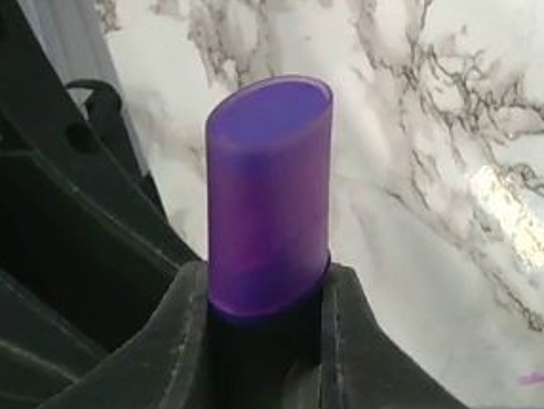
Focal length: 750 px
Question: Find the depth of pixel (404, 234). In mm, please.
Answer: 348 millimeters or so.

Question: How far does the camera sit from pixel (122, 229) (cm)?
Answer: 17 centimeters, roughly.

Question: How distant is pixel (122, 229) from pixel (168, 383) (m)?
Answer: Straight line: 0.08 meters.

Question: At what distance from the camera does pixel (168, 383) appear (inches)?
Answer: Roughly 4 inches.

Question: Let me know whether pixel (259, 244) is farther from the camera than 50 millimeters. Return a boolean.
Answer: true

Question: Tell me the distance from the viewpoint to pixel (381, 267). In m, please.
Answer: Its depth is about 0.36 meters.

